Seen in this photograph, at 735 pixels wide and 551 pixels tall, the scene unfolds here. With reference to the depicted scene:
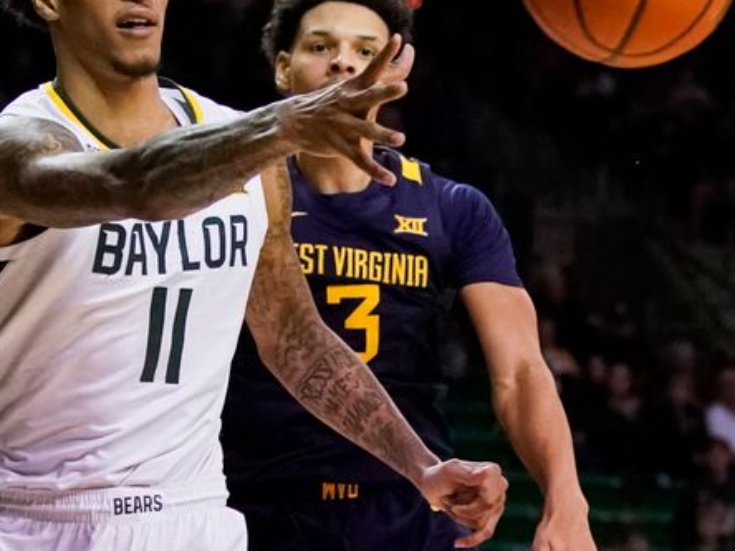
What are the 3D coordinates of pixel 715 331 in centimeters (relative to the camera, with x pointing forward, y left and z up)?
(1456, -243, -39)

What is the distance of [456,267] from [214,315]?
1.29 meters

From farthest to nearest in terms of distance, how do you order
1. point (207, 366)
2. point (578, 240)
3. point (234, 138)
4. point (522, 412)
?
point (578, 240), point (522, 412), point (207, 366), point (234, 138)

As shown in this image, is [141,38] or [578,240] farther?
[578,240]

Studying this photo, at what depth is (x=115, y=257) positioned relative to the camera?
383 centimetres

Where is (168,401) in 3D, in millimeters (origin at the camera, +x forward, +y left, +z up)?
(3870, 370, -233)

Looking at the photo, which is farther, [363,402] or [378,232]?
[378,232]

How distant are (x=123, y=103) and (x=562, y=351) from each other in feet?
30.1

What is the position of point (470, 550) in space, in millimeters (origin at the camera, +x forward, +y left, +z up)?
(4963, -246, -652)

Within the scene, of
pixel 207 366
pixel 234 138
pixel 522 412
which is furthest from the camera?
pixel 522 412

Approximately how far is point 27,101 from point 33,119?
0.16 meters

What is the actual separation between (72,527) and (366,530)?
119cm

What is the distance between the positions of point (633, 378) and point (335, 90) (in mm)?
10180

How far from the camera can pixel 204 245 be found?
3939 mm

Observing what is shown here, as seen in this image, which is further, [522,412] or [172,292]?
[522,412]

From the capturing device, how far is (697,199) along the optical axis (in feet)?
52.7

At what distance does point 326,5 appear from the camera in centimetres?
540

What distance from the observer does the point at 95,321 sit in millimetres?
3812

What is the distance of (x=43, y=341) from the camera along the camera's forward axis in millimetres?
3820

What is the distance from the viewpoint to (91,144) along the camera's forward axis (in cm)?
393

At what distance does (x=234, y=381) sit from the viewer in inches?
194

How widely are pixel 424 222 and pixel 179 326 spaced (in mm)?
1350

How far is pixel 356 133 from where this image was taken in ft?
10.3
